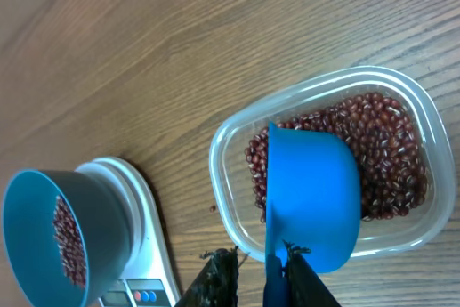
* **tool tip to the bowl at (57, 297):** 36.8 cm
* **the scale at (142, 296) ahead of fingertips along the gripper's axis:** 18.8 cm
* **the scale lateral side relative to the gripper:** Left
